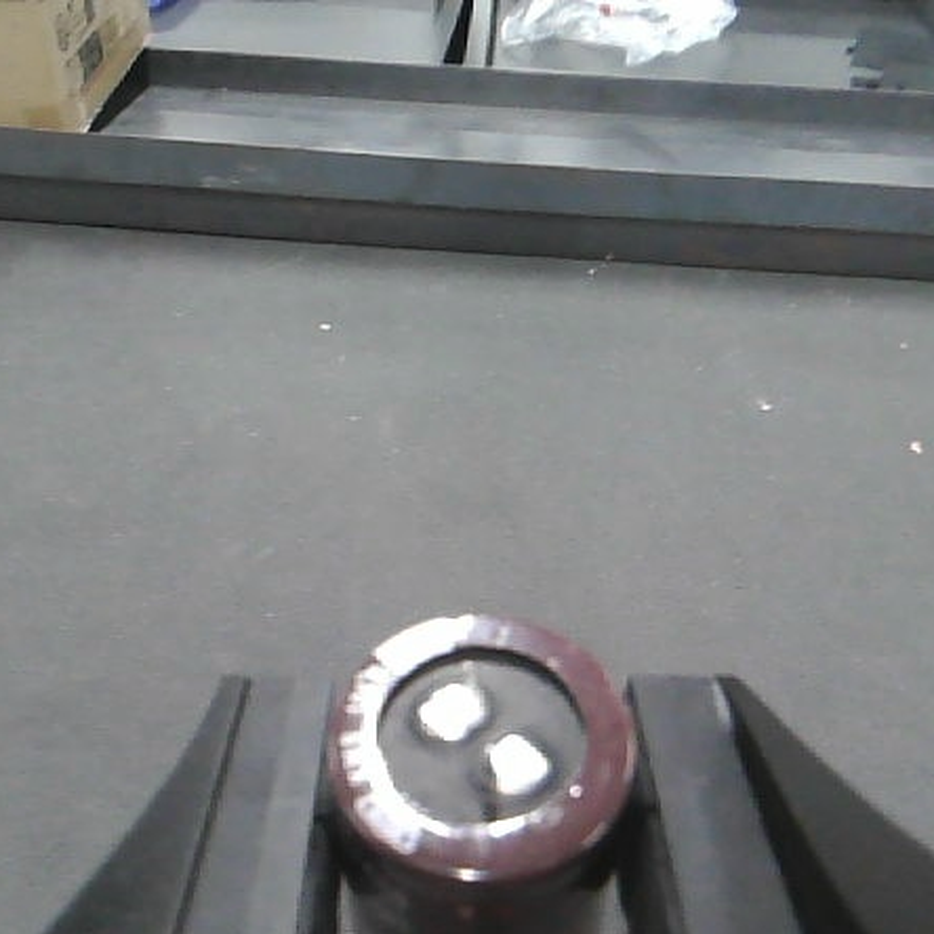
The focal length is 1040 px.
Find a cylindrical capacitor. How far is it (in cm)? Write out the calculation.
Location: (482, 737)
Opposite edges: (339, 813), (619, 813)
Span in the image = 619 - 339 = 280 px
Real span ≈ 2.4 cm
Depth = focal length * real span / span in the image = 1040 * 2.4 / 280 = 8.9 cm
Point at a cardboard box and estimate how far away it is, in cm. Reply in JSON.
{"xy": [38, 64], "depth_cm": 76.5}
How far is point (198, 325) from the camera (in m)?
0.724
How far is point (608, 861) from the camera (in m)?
0.093
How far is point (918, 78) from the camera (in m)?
1.257
